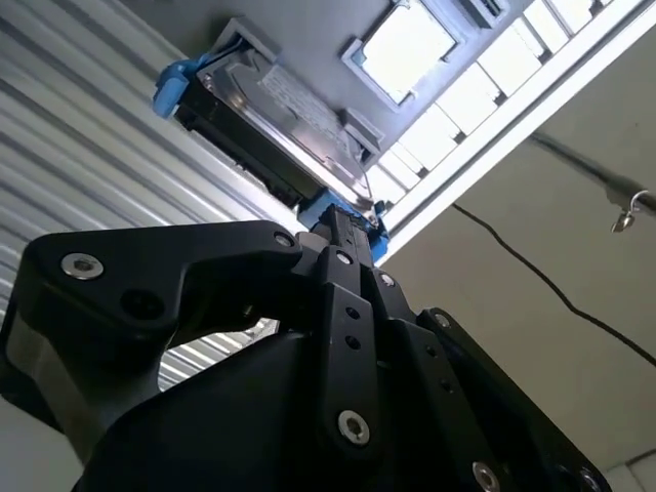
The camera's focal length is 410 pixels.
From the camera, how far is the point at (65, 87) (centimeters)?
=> Roughly 31.0 cm.
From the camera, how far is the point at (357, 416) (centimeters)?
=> Roughly 6.7 cm.
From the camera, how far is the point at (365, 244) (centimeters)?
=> Roughly 14.7 cm.
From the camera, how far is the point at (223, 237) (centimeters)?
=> Roughly 10.1 cm.
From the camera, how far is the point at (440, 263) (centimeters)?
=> Roughly 121.9 cm.
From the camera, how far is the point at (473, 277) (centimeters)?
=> Roughly 123.8 cm.
